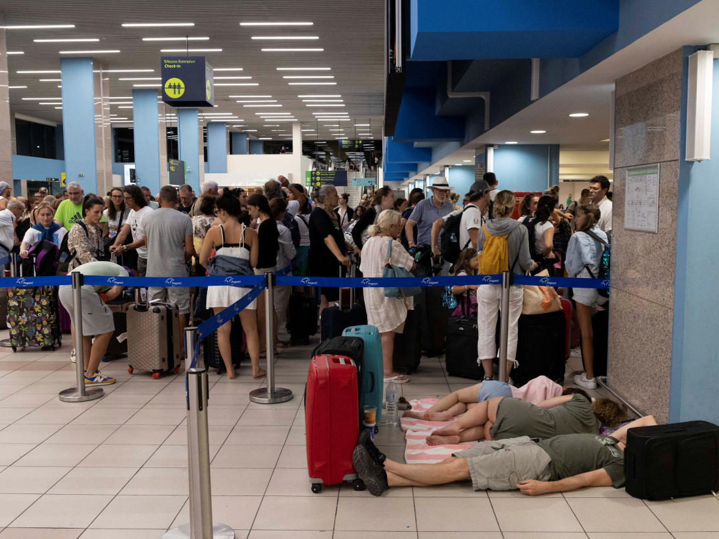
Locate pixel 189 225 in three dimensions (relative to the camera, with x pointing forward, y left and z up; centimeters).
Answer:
(654, 166, 43)

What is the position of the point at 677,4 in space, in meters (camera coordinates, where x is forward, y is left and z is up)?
(3.30, -1.58, 1.31)

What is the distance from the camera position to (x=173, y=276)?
6.45 m

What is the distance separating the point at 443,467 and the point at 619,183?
8.96 feet

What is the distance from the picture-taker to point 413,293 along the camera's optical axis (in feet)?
19.8

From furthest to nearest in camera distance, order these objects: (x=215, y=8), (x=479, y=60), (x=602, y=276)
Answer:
(x=215, y=8) > (x=479, y=60) > (x=602, y=276)

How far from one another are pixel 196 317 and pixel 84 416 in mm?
1558

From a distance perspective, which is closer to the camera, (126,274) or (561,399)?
(561,399)

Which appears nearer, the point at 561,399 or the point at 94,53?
the point at 561,399

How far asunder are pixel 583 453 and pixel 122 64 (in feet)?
51.2

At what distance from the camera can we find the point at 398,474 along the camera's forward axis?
380 centimetres

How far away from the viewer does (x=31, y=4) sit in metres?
11.2

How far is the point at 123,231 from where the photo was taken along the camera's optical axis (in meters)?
7.46

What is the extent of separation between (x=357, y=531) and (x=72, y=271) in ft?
11.9

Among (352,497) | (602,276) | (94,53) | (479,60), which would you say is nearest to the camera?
(352,497)

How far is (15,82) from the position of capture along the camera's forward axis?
2020 cm

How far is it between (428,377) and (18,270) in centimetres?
479

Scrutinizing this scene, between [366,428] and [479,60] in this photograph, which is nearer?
[366,428]

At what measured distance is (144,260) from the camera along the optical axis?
7.80 meters

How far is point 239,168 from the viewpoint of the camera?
3130cm

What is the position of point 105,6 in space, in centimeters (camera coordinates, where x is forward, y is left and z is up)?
(1125, 425, 442)

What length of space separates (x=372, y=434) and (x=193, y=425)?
67.9 inches

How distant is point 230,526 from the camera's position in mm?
3363
